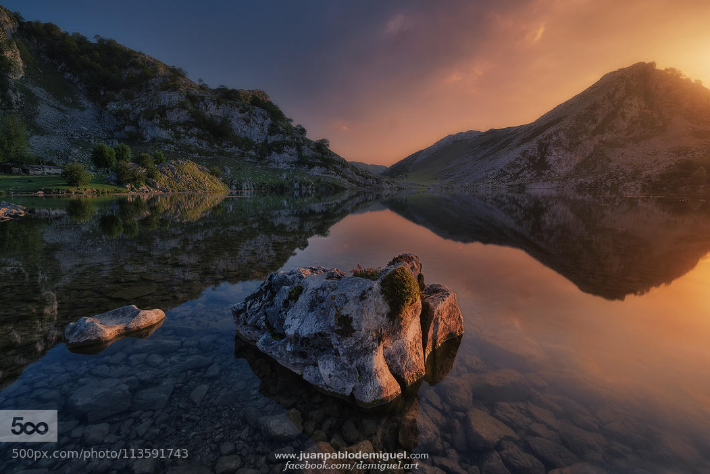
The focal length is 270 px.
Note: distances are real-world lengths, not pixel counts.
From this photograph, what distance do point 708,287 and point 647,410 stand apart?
18324mm

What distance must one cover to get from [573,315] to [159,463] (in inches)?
711

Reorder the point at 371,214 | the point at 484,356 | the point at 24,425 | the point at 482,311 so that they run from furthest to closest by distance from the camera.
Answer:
the point at 371,214 → the point at 482,311 → the point at 484,356 → the point at 24,425

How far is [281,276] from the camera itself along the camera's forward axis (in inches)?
498

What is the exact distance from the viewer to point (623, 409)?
8188 millimetres

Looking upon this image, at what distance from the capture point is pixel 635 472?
6.30 metres

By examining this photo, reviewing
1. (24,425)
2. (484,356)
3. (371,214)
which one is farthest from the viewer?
(371,214)

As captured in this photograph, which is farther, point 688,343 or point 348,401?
point 688,343

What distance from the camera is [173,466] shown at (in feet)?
19.5

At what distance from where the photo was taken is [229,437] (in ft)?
22.3

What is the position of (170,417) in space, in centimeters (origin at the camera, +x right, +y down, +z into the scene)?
(-505, 494, 726)

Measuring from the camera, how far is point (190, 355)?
10071mm

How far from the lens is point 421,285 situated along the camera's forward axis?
533 inches

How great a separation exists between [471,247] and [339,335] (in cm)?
2433

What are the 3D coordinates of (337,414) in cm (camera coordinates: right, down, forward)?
(-53, 527, 792)

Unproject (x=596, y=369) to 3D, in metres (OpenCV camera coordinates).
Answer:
(9.02, 4.96, 10.12)

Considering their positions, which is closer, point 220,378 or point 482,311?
point 220,378

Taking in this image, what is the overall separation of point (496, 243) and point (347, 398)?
28845 mm

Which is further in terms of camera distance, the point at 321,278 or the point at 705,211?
the point at 705,211

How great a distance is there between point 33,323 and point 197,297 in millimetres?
6196

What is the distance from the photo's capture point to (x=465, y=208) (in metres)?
70.1

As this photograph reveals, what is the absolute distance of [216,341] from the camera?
1115 centimetres

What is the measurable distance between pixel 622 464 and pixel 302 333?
9.00 meters
